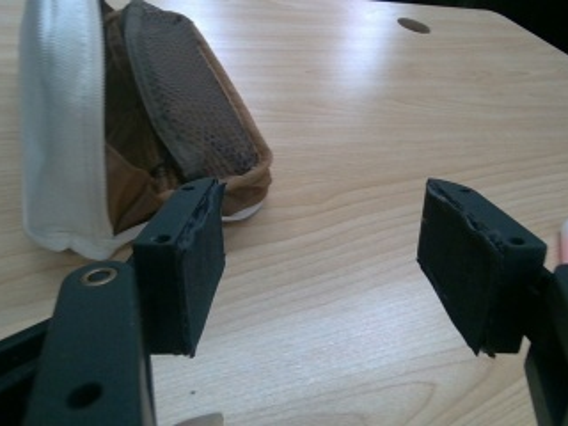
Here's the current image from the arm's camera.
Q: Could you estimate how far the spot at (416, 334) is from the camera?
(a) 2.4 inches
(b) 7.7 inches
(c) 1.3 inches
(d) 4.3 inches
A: b
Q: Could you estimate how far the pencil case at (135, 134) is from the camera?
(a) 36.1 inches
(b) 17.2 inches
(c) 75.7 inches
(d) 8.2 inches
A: d
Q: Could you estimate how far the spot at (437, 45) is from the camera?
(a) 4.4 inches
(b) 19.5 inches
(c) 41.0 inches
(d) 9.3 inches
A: b
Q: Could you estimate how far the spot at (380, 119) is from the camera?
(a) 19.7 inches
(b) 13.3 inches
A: b
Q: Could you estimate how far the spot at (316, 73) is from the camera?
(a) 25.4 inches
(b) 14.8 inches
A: b
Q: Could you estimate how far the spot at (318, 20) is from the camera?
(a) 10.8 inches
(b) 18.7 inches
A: b
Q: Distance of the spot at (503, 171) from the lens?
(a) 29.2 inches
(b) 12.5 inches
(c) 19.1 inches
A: b
